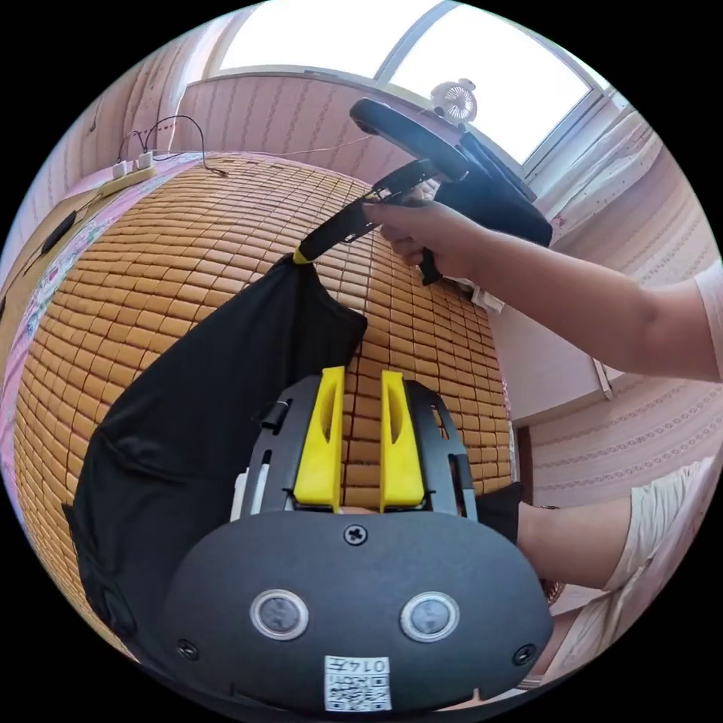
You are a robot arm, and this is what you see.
the black short-sleeve shirt at 211,399 distance from viewpoint (millimetres)	181
estimated depth of point 236,359 (millimetres)	206
point 384,315 z distance from camera (millimetres)	324
camera depth of point 248,397 (millimetres)	200
point 366,482 depth (millimetres)	219
estimated depth of point 355,351 (millimetres)	277
depth at point 268,263 (millimetres)	276
